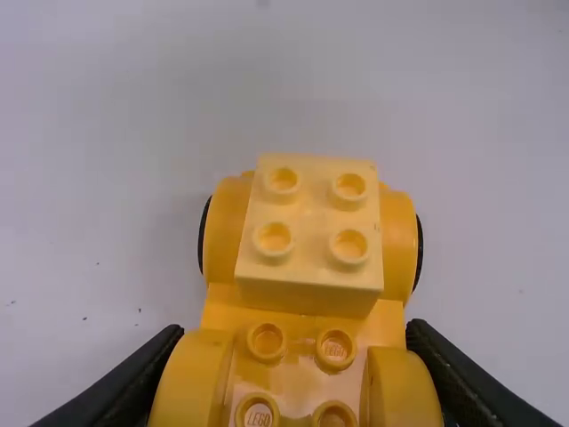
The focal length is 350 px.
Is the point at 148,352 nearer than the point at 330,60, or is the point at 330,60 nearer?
the point at 148,352

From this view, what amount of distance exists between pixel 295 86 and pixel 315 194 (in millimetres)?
107

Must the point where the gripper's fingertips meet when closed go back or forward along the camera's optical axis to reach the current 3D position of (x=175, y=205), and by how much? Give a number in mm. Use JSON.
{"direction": "forward", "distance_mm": 37}

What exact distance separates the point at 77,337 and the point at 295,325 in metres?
0.069

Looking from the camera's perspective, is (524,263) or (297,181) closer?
(297,181)

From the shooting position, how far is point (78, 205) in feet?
0.428

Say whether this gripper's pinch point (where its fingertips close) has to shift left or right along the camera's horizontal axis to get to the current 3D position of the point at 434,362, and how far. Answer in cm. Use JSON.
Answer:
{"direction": "right", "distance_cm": 3.0}

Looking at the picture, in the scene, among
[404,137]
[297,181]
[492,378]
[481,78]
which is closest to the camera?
[492,378]

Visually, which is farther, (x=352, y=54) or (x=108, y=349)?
(x=352, y=54)

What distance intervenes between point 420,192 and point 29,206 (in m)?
0.150

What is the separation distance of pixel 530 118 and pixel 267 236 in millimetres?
156

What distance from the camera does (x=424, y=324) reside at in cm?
8.7

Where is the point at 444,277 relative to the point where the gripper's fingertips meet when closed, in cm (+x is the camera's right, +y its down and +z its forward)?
(5.1, -1.4, 2.2)

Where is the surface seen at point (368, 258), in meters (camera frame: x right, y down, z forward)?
(0.017, 0.009, 0.075)

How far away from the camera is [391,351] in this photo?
3.07 inches

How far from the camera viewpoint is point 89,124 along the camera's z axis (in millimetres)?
156

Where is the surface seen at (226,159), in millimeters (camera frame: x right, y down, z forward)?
(-28, -24, 145)

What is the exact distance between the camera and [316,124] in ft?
0.521

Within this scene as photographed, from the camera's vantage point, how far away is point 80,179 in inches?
5.43

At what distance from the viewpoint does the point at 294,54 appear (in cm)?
19.0

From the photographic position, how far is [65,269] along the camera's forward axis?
0.116 meters

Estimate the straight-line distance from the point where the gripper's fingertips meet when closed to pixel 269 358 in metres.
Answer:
0.020

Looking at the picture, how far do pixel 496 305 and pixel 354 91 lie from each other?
11.6cm

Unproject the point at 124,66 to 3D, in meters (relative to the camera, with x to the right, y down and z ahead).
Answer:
(-0.089, -0.079, 0.181)

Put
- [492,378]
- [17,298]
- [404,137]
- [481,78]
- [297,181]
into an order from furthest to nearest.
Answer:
[481,78]
[404,137]
[17,298]
[297,181]
[492,378]

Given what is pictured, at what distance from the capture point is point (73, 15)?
0.686 ft

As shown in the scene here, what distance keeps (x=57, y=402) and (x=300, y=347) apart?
71 millimetres
